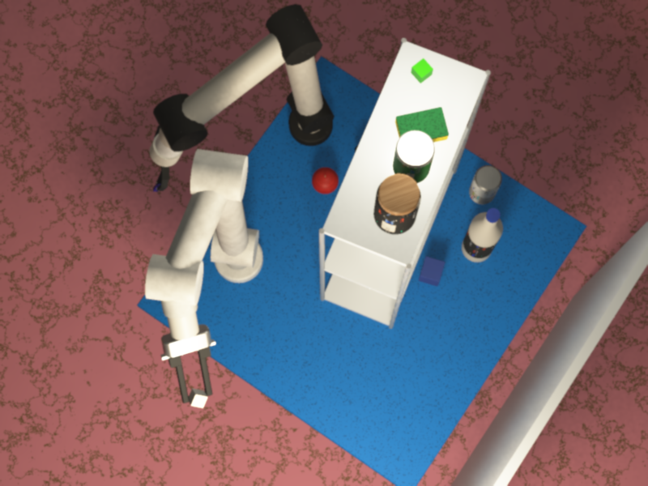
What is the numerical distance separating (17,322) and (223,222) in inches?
49.27

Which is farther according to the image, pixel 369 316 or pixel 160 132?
pixel 369 316

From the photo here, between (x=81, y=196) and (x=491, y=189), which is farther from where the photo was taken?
(x=81, y=196)

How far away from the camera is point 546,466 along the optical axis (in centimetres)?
342.9

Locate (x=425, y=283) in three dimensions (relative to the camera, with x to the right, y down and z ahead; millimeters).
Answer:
(250, 99, 2929)

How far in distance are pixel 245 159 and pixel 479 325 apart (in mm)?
858

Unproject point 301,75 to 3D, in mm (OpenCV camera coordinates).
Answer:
(-49, -366, 2601)

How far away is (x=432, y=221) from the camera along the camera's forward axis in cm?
295.6

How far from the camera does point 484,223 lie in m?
2.708

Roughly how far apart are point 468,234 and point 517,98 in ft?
3.375

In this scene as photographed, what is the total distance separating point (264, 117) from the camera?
3694 mm

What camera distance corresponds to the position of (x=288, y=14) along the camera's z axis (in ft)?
7.962

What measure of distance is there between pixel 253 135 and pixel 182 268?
4.552 ft

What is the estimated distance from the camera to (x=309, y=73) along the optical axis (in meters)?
2.603

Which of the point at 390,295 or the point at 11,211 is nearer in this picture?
the point at 390,295

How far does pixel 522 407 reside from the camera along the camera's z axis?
2788 mm

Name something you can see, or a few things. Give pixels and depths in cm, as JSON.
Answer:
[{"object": "jar", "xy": [397, 204], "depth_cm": 215.7}, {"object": "block", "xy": [198, 398], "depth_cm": 249.4}]

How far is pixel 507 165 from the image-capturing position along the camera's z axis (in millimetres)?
3654
